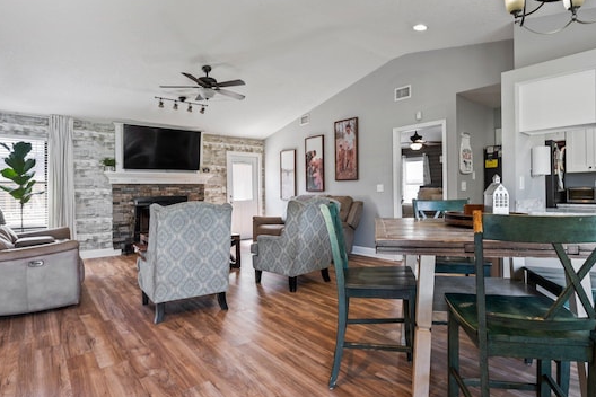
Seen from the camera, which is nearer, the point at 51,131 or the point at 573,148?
the point at 573,148

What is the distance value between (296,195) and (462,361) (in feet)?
17.3

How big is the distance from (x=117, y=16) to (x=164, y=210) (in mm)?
2066

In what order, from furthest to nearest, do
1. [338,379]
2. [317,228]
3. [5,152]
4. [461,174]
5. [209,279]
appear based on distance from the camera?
[5,152], [461,174], [317,228], [209,279], [338,379]

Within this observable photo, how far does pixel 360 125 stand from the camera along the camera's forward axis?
5.74m

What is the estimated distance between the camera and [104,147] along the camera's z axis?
6257 mm

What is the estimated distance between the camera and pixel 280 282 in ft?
13.5

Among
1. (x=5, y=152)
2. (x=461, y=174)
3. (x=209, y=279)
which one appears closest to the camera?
(x=209, y=279)

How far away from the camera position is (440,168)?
27.0 ft

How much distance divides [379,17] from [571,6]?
202 centimetres

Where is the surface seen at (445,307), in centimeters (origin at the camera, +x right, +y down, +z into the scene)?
(76, 56, 171)

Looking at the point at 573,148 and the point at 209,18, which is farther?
the point at 573,148

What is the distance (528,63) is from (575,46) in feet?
1.18

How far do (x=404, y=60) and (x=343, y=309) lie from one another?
14.3 feet

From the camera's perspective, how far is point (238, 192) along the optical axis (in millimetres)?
7986

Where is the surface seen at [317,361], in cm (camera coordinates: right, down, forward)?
(13, 106, 220)

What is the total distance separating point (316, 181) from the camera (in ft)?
21.6

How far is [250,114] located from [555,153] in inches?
195

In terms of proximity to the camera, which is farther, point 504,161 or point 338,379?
point 504,161

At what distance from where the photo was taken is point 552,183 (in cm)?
373

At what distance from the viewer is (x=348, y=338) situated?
8.30ft

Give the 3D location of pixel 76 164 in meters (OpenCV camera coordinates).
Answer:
(-3.86, -0.61, 6.00)

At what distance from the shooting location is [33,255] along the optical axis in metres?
3.15
